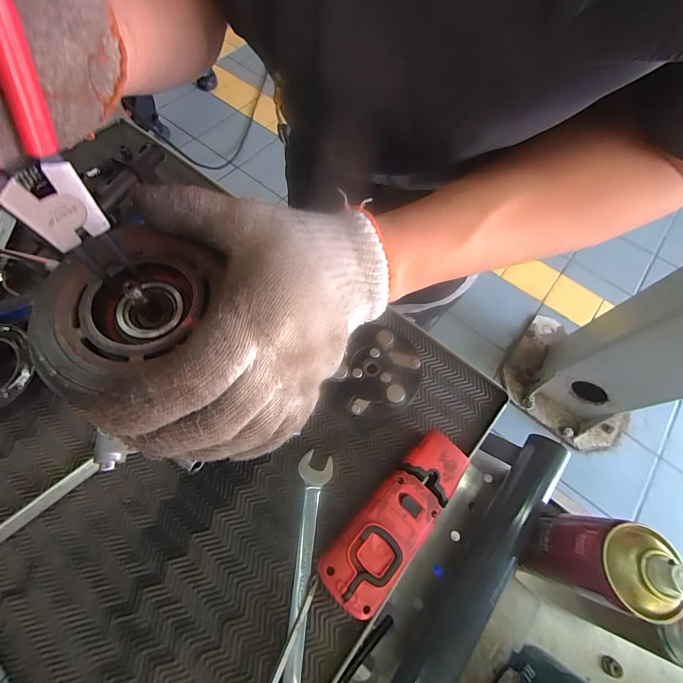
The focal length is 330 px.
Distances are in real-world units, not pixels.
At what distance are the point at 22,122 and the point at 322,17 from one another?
0.524 ft

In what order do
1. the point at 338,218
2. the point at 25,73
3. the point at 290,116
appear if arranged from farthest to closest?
the point at 290,116 → the point at 338,218 → the point at 25,73

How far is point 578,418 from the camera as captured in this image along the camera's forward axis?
1.196 meters

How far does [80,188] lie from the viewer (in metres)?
0.133

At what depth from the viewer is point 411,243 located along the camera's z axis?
0.665ft

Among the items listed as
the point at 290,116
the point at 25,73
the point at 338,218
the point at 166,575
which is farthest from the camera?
the point at 166,575

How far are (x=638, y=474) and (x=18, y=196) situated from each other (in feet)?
5.222

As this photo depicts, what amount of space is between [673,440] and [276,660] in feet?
5.478

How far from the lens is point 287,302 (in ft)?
0.516

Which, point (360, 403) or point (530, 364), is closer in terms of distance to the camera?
point (360, 403)

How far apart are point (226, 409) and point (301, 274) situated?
7.4cm

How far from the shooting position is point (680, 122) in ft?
0.613

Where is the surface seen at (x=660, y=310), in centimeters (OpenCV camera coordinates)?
(77.6, -7.6, 80.9)

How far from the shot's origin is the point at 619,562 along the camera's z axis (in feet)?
0.814

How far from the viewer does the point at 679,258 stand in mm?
1351

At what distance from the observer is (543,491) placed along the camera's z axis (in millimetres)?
331

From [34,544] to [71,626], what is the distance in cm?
7.9

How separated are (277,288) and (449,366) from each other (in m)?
0.270

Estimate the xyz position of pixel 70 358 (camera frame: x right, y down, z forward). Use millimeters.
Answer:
(-131, 8, 160)

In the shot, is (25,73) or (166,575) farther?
(166,575)

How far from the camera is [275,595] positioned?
279mm

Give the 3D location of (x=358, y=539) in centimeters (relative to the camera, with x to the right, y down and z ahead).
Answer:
(1.4, 16.5, 27.7)

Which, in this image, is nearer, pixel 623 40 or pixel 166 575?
pixel 623 40
